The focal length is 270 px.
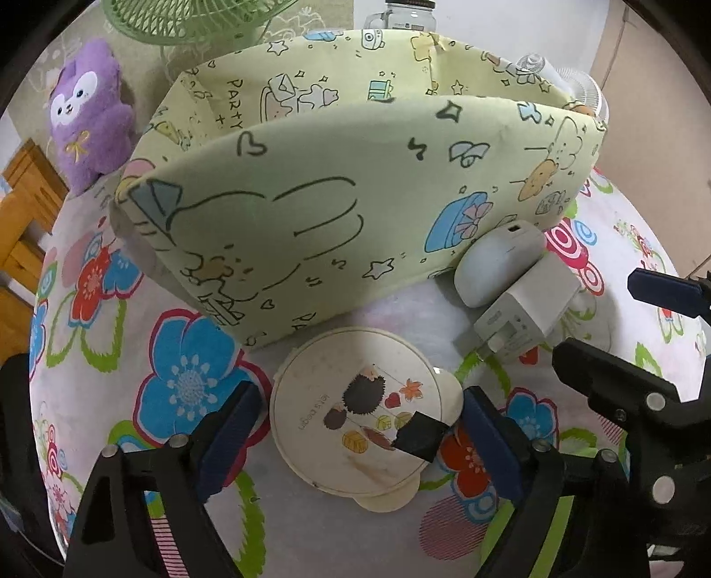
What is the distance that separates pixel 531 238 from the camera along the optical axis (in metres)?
0.103

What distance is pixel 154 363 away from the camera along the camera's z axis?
117 mm

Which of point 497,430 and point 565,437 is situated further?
point 565,437

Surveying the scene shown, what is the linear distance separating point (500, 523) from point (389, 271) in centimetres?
12.6

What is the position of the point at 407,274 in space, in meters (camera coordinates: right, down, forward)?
(0.020, -0.015, 0.112)

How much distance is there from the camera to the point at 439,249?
10.5cm

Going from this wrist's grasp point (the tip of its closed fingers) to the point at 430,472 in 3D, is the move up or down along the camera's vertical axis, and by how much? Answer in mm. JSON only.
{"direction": "down", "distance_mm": 35}

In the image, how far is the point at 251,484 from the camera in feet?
0.316

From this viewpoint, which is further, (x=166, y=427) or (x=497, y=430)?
(x=166, y=427)

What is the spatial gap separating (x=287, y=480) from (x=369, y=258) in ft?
0.318

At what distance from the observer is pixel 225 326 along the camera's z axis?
0.091 m

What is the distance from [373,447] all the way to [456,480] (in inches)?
1.69

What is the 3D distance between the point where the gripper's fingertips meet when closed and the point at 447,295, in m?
0.063

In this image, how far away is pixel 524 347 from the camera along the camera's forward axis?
0.101 m

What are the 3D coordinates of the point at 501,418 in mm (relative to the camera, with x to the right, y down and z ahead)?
(51, 38, 82)

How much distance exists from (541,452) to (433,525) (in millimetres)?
64

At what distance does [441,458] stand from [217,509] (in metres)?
0.106

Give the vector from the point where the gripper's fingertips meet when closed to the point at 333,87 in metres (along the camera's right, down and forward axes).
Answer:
(-0.017, -0.189, 0.011)

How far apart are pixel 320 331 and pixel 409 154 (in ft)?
0.292

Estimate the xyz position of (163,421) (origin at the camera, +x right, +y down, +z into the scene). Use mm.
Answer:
(-100, 56, 105)

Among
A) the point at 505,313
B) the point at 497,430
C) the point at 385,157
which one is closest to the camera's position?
the point at 385,157

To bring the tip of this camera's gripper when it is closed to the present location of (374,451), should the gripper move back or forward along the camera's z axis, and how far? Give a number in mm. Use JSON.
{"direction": "back", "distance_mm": 33}

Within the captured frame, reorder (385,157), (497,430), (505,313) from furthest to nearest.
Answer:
(505,313)
(497,430)
(385,157)

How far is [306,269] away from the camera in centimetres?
8.0

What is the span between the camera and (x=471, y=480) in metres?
0.098

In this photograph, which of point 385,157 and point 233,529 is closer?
point 385,157

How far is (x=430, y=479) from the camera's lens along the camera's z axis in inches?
3.91
